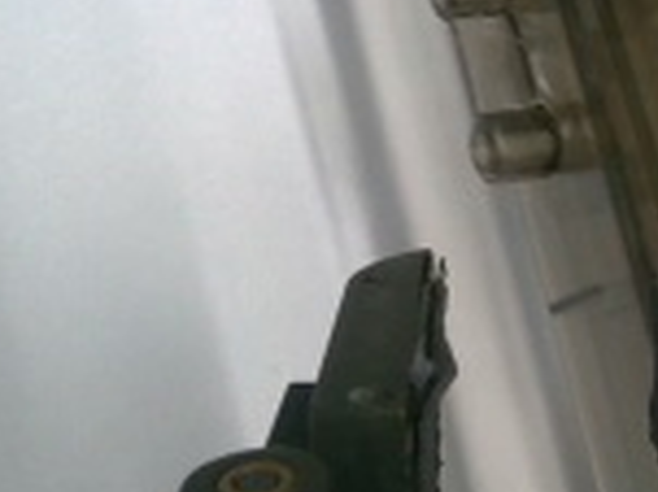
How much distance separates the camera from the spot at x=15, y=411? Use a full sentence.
From the viewpoint of this photo, the spot at x=15, y=411 is 16.8 cm away.
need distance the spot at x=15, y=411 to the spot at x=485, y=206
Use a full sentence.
The distance from the spot at x=15, y=411 to the spot at x=485, y=206 is 9.4 cm.
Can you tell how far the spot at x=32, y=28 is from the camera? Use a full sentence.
The scene depth at the spot at x=32, y=28 is 18.4 cm.
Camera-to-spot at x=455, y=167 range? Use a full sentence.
The picture puts the spot at x=455, y=167 at a depth of 19.2 cm.
